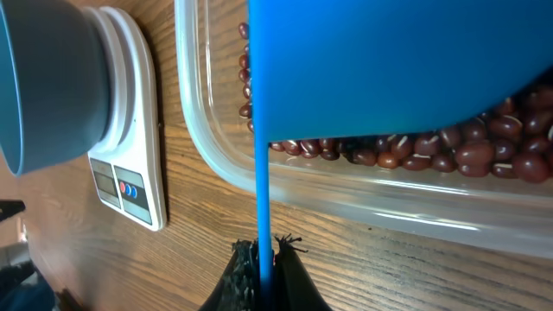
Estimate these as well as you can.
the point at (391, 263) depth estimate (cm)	14.5
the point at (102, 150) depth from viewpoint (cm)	28.0
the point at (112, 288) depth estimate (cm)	42.1
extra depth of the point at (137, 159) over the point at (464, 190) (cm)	19.3
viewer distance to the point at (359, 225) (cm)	15.4
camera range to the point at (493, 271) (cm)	11.7
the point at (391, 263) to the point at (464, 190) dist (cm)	8.6
